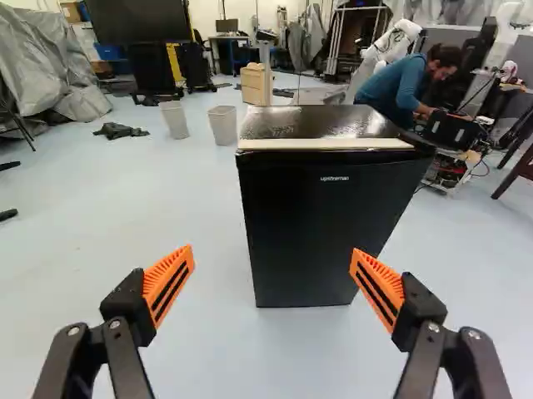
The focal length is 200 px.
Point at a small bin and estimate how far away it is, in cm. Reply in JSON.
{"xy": [173, 122], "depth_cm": 229.4}
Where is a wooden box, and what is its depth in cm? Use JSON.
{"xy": [254, 86], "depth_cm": 332.0}
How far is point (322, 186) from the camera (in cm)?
48.9
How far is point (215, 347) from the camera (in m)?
0.802
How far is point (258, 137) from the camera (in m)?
0.509
